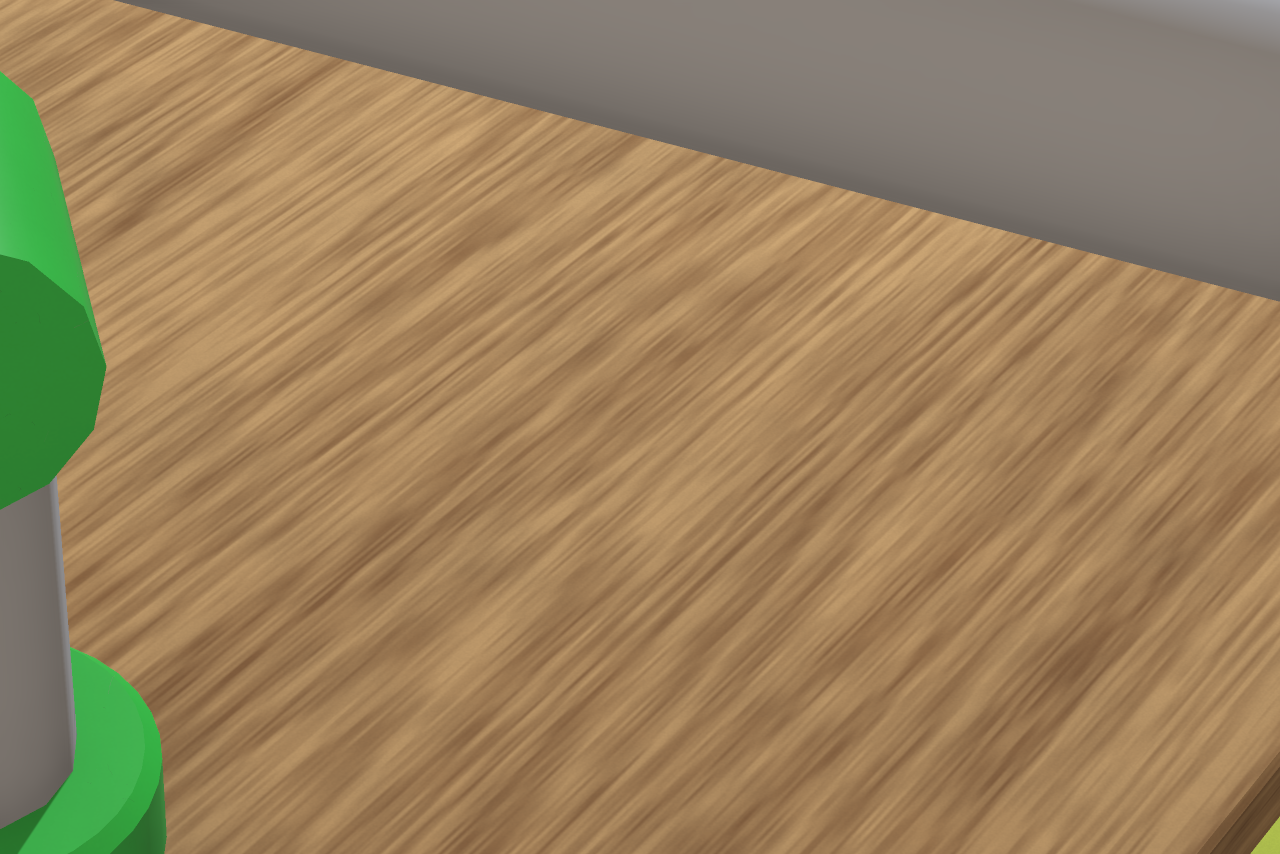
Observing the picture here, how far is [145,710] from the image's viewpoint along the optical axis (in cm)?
83.8

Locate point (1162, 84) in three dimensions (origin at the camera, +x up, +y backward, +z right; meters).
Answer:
(0.060, -0.589, 0.091)

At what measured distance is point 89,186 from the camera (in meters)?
1.074

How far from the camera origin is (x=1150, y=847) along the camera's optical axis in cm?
86.2

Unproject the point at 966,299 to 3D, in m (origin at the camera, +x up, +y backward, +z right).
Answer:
(0.040, -1.048, 0.102)

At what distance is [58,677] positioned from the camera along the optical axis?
79.4 centimetres

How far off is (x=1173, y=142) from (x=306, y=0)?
157 millimetres

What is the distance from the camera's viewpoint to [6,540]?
752 millimetres

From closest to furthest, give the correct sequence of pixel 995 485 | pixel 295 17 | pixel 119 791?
1. pixel 295 17
2. pixel 119 791
3. pixel 995 485

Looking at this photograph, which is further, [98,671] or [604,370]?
[604,370]

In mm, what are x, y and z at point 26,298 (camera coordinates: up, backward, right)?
(26, -694, -127)

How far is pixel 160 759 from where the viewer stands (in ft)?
2.710

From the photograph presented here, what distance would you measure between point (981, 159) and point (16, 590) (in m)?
0.274

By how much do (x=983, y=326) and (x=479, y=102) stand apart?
0.647 feet

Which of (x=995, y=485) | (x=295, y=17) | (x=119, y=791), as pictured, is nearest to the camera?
(x=295, y=17)

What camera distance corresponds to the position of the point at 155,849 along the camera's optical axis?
0.827 meters

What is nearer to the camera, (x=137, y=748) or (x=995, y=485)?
(x=137, y=748)

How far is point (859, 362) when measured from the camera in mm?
1019

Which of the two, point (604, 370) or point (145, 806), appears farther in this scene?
point (604, 370)

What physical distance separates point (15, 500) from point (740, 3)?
22.1cm

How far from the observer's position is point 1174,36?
1.936ft

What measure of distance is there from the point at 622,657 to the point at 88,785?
6.41 inches

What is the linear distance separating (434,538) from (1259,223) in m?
0.395
